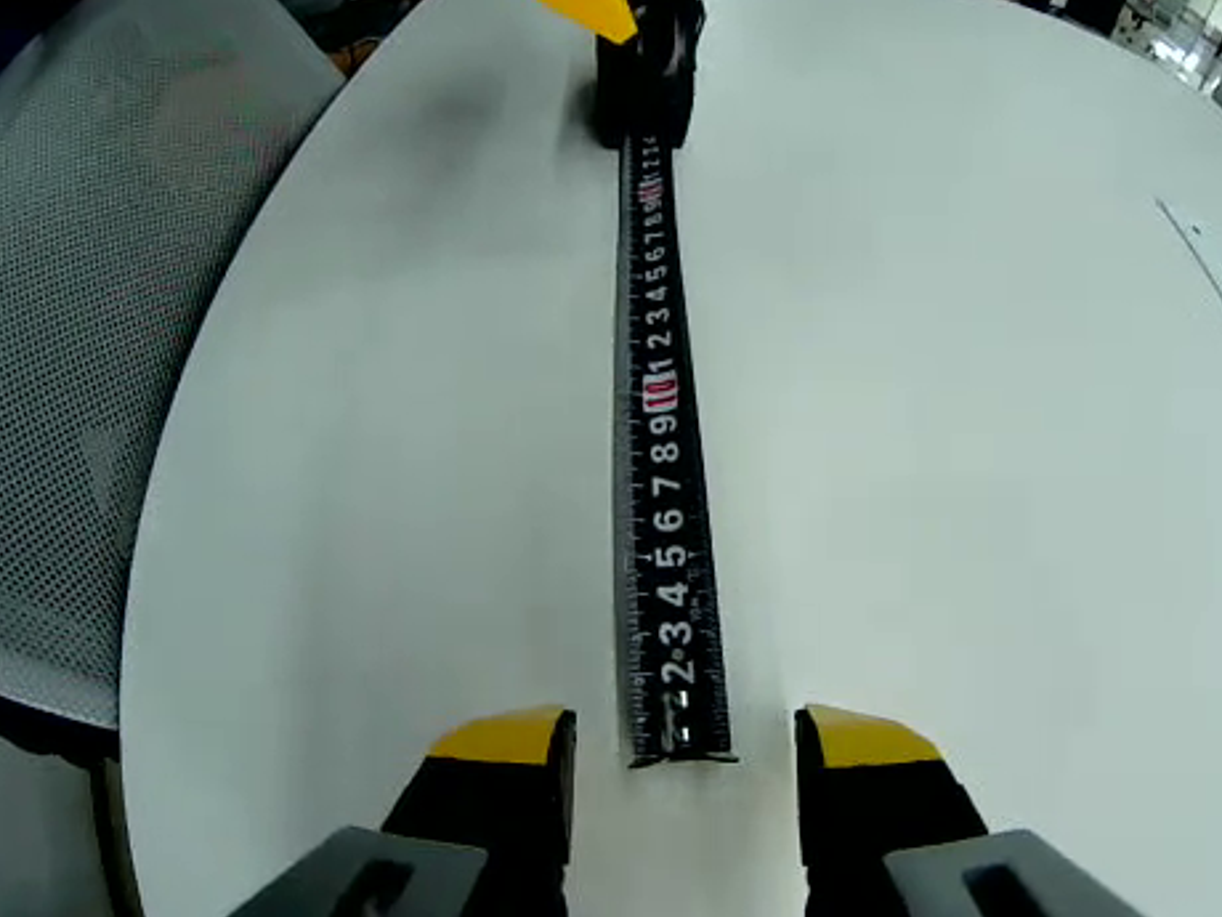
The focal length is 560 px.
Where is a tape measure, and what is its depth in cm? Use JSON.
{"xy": [668, 591], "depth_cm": 13.4}
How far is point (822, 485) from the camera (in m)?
0.165
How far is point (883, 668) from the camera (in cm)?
14.0
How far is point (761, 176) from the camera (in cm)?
22.8
